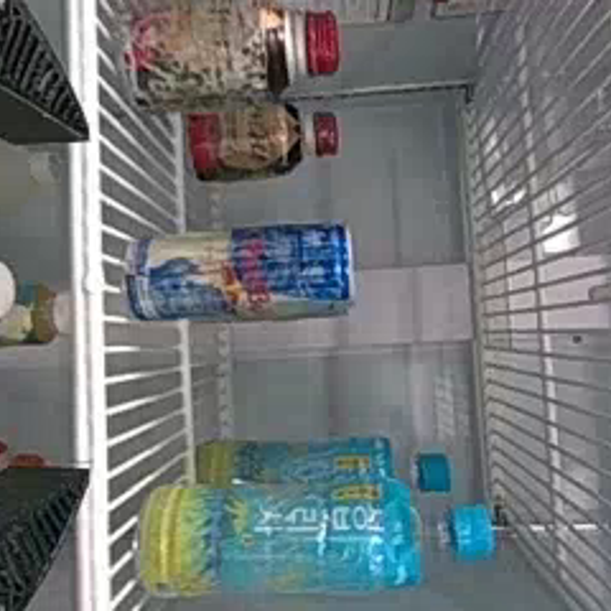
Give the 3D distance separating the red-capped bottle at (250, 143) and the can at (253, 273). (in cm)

~19.3 centimeters

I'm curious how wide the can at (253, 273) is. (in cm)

~5.2 centimeters

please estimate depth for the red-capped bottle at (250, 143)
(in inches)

~18.3 inches

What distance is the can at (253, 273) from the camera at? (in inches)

~12.3 inches

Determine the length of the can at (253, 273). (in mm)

~129 millimeters

